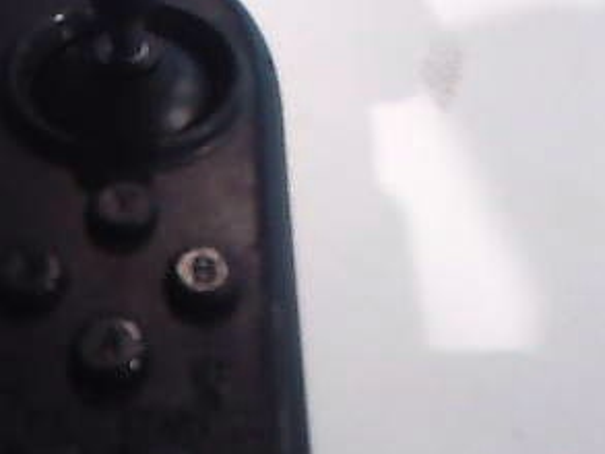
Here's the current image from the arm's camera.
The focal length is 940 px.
### Find the depth of the spot at pixel x=151, y=89. Give it in centimeters. Leave out the unit.
9.8

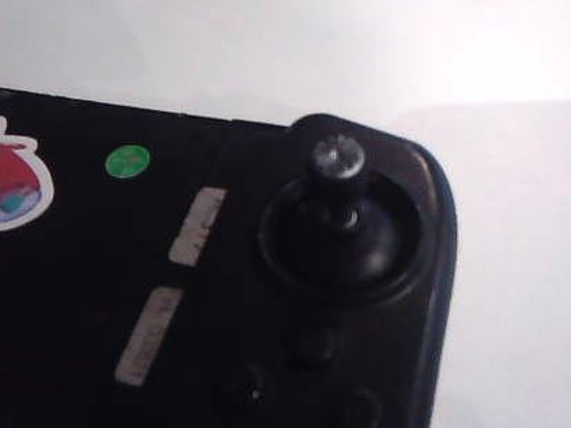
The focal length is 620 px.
### Find the depth of the spot at pixel x=226, y=106. Give it in centimeters. Leave out the unit.
18.2

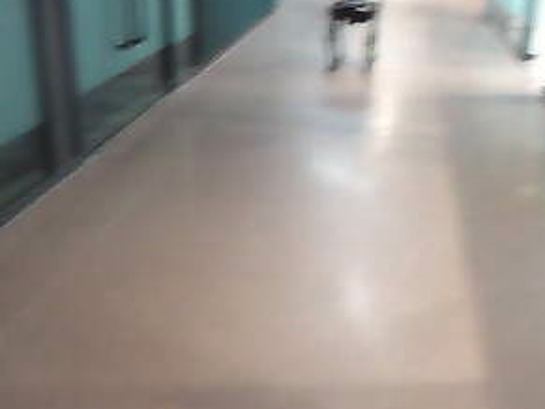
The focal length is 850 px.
### Find the depth of the spot at pixel x=437, y=359. Give it in centimeters. Leave out the unit.
207.6

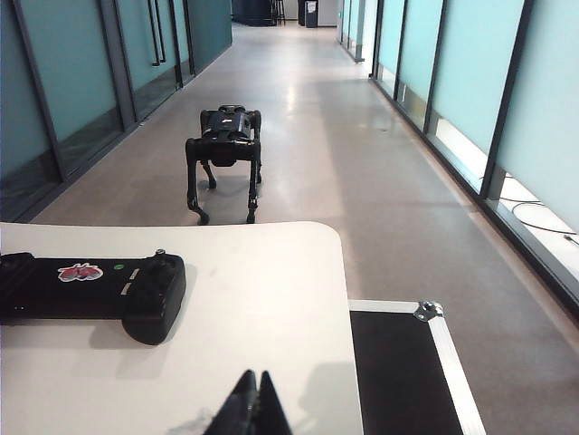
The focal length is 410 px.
### Find the depth of the spot at pixel x=423, y=390. Give it in centimeters. Leave out the unit.
56.7

